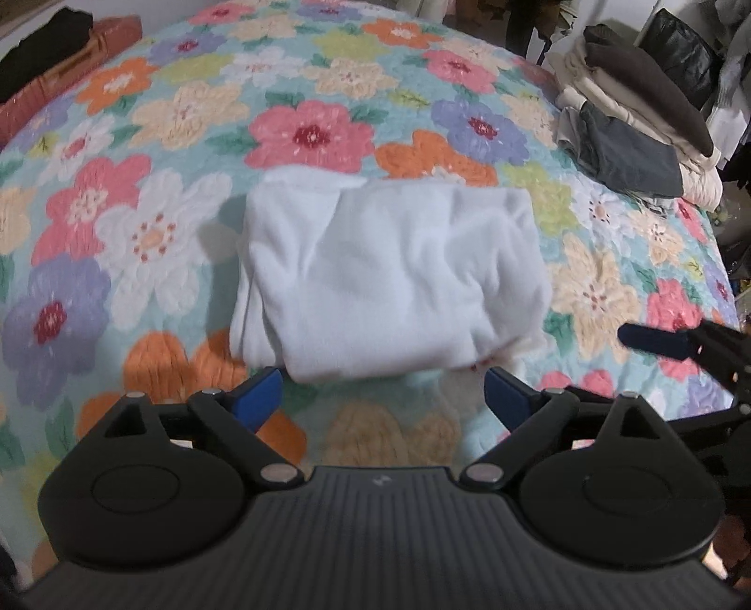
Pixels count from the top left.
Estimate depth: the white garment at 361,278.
~0.24 m
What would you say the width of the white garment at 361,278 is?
~0.15 m
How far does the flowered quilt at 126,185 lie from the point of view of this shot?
~0.31 m
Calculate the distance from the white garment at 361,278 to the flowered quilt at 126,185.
~0.31 m
